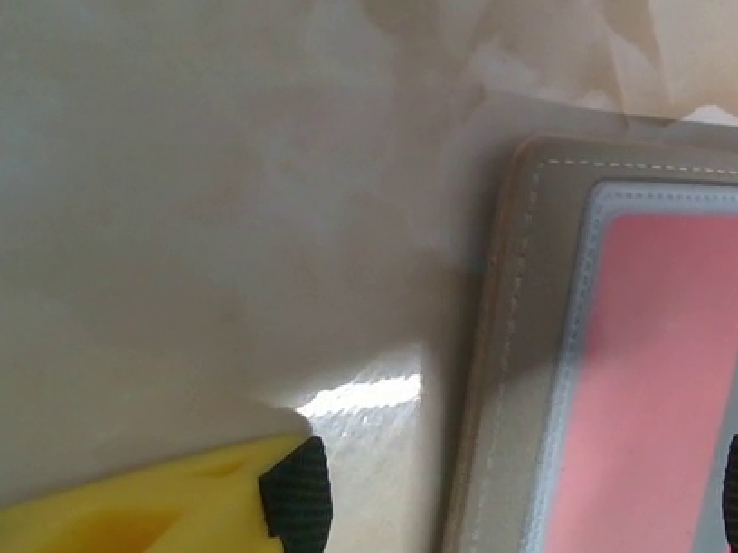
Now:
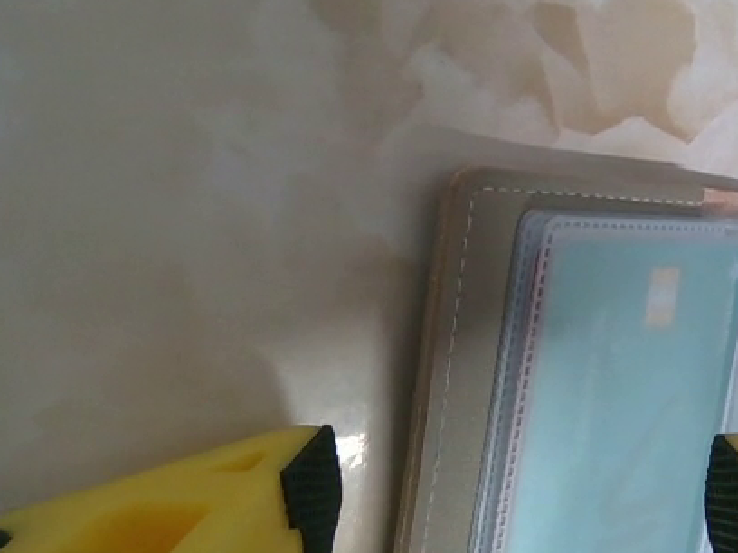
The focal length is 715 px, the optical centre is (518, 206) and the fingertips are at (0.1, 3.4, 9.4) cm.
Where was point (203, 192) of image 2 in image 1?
[254, 218]
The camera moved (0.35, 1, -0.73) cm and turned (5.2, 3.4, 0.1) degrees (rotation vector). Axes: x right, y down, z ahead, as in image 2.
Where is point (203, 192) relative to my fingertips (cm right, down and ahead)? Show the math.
In image 1: (254, 218)
Lens distortion: small
Without the rotation = (254, 218) rotated by (-5.2, -3.4, -0.1) degrees = (203, 285)
Disparity in y = 285 − 192 = 93 px
Pixels from centre = 285 − 206 = 79 px
Depth = (focal length × move down − pixels from centre × move ahead) ÷ disparity = (715 × 1 − 79 × (-0.73)) ÷ 93 = (715 − (-57.67)) ÷ 93 = 772.67 ÷ 93 = 8.3 cm
Right of the camera = (x − centre x) × depth ÷ focal length = (203 − 518) × 8.3 ÷ 715 = -3.7 cm
Down from the camera = (y − centre y) × depth ÷ focal length = (192 − 206) × 8.3 ÷ 715 = -0.2 cm
From the fingertips = (right, down, depth) − fingertips = (-3.7, -0.2, 8.3) − (0.1, 3.4, 9.4) = (-3.8, -3.6, -1.1) cm
Between the fingers? no
